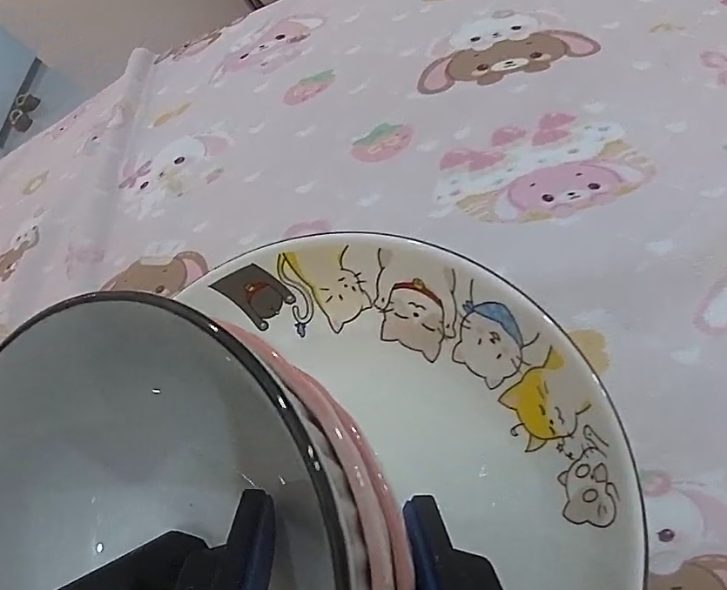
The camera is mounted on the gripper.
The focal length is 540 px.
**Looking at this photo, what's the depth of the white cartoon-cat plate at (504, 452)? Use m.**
Approx. 0.147 meters

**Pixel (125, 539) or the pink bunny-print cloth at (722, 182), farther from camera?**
The pink bunny-print cloth at (722, 182)

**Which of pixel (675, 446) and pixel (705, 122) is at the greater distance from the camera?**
Pixel (705, 122)

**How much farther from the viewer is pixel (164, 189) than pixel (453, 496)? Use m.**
Approx. 0.165 meters

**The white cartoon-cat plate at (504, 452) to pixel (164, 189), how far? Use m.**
Approx. 0.265 meters

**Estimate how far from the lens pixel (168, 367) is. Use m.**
Approx. 0.120 meters

